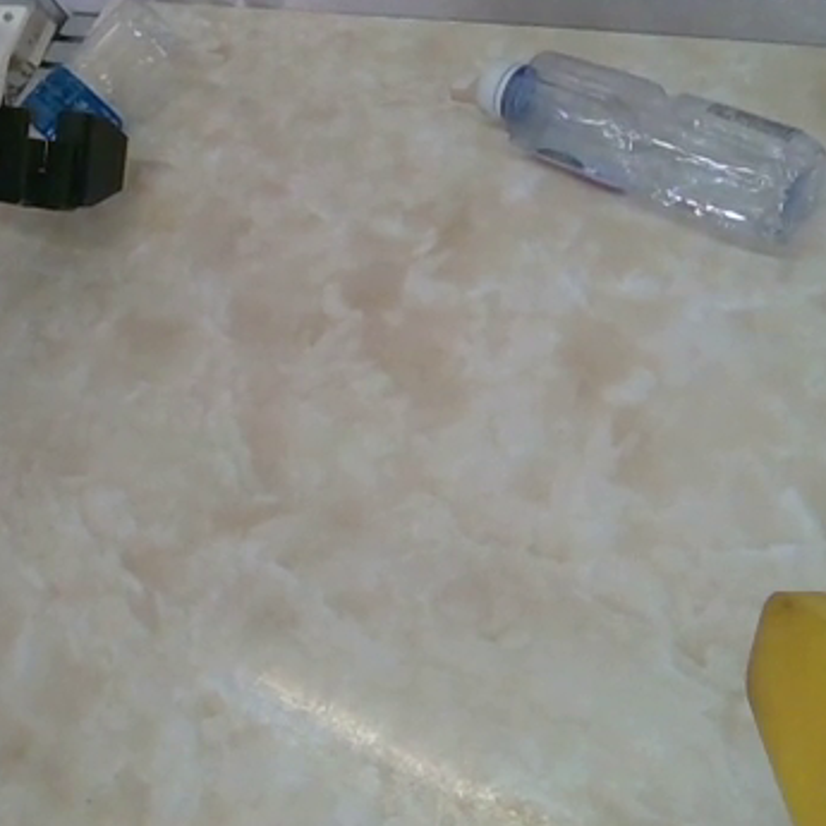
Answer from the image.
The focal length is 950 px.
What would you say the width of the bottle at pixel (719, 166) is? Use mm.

roughly 57 millimeters

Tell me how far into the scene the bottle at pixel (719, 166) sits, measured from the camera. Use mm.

roughly 449 millimeters

